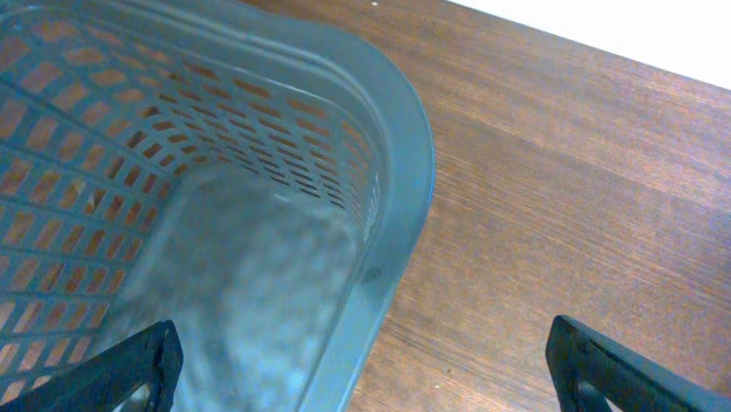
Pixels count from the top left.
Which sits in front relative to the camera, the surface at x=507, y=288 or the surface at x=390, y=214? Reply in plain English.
the surface at x=390, y=214
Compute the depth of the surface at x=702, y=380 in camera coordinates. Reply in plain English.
The depth is 36.9 cm.
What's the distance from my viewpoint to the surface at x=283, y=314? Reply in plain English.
It's about 39.1 cm away.
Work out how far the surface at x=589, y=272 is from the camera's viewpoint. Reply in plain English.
The surface at x=589, y=272 sits about 40.2 cm away.
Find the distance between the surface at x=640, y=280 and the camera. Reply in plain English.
39.6 cm, roughly.
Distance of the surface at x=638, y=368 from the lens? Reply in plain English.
About 6.9 cm.
